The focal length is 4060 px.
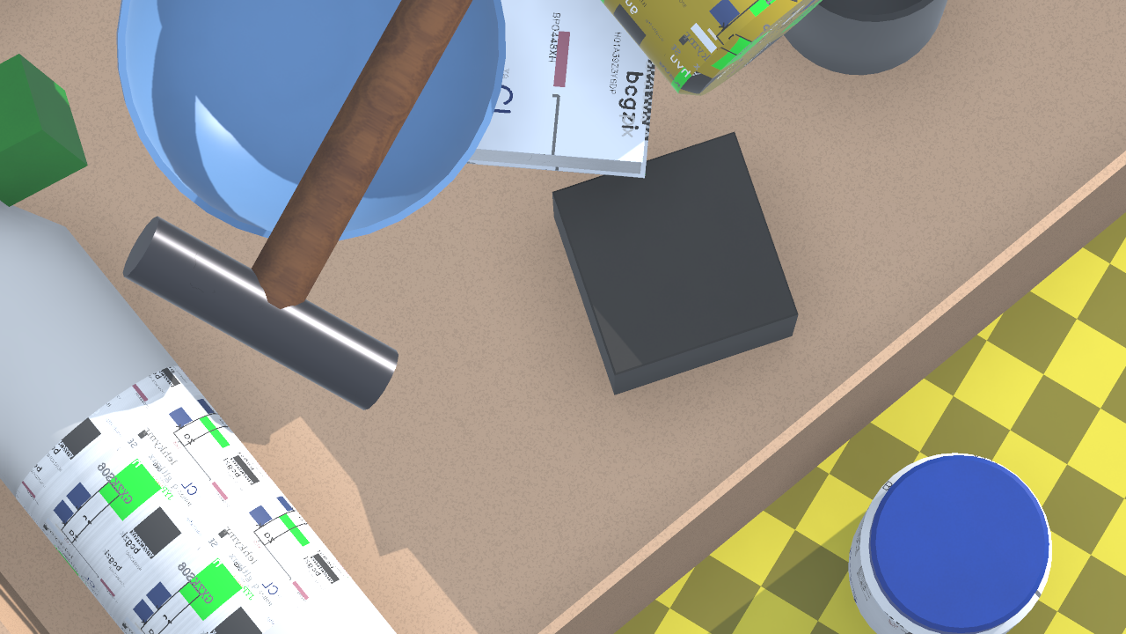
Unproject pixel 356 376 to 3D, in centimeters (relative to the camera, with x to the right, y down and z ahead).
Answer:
(-8.1, 2.3, 159.0)

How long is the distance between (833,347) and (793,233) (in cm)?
5.3

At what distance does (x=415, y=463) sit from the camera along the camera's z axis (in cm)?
175.4

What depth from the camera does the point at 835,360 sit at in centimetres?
176.0

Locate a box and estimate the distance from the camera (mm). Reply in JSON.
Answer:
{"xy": [675, 263], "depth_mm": 1707}

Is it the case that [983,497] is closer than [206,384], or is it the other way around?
[983,497]

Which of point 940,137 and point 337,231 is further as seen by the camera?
point 940,137

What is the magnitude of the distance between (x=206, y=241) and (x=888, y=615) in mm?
346

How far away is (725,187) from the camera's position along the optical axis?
1.71 meters

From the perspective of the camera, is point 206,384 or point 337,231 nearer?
point 337,231

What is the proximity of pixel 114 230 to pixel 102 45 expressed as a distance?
83mm

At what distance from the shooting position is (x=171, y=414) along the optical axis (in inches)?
66.17

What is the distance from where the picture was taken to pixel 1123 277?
5.798 feet

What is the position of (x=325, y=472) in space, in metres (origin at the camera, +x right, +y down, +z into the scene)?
(-0.103, 0.067, 1.754)

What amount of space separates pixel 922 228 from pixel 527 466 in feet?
0.66

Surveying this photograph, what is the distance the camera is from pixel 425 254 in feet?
5.80

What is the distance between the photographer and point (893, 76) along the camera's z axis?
178.0 cm

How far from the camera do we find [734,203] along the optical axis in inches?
67.37
